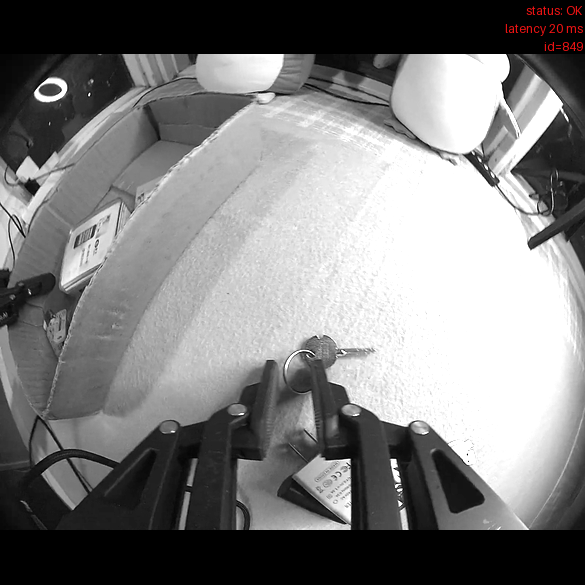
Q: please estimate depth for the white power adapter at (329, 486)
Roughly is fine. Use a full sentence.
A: The white power adapter at (329, 486) is at a depth of 0.09m.
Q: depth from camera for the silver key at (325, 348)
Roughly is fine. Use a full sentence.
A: From the viewpoint of this photo, the silver key at (325, 348) is 0.13m away.
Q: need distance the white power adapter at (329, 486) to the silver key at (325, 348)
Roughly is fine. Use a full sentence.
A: The 3D distance between the white power adapter at (329, 486) and the silver key at (325, 348) comes to 0.08m.
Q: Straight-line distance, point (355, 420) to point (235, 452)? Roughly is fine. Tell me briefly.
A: The distance from point (355, 420) to point (235, 452) is 0.04m.
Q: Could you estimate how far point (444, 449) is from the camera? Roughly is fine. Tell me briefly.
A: The distance from the camera to point (444, 449) is 0.05m.
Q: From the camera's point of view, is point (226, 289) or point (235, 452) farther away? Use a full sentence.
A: Of point (235, 452) and point (226, 289), the one with the larger depth is point (226, 289).
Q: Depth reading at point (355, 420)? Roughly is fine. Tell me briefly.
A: Along the camera's viewing axis, point (355, 420) is 0.07m out.
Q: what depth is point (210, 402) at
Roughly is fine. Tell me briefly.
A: The camera is separated from point (210, 402) by 0.12m.
